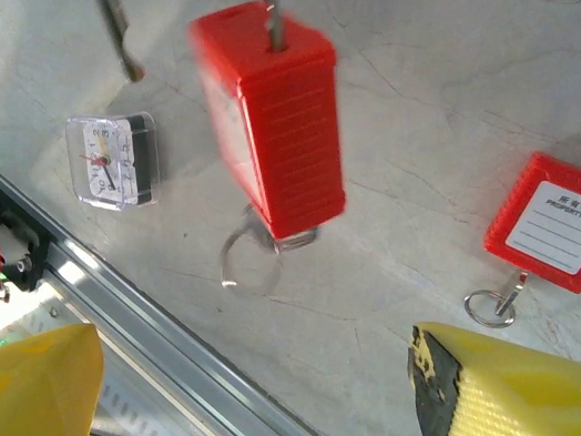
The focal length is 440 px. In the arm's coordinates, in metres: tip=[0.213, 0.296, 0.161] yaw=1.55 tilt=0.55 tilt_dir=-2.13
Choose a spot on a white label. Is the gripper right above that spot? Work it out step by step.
White label: at (560, 227)
Going straight down, the gripper lands at: (386, 201)
Gap right in the image ~ 0.071 m
Gap up in the image ~ 0.001 m
Image right, in the arm's axes = (cos(yaw), sin(yaw)) = (cos(1.55), sin(1.55)) = (0.021, 1.000)
Image up, in the arm's axes = (-sin(yaw), cos(yaw)) = (-1.000, 0.021)
Move = gap right * image right + gap up * image up = 0.071 * (0.021, 1.000) + 0.001 * (-1.000, 0.021) = (0.000, 0.071) m
Target = tip + move = (0.213, 0.296) + (0.000, 0.071) = (0.213, 0.367) m
Length of the move = sqrt(0.000**2 + 0.071**2) = 0.071 m
Lined up (within 0.02 m)? 0.071 >= 0.02, so no
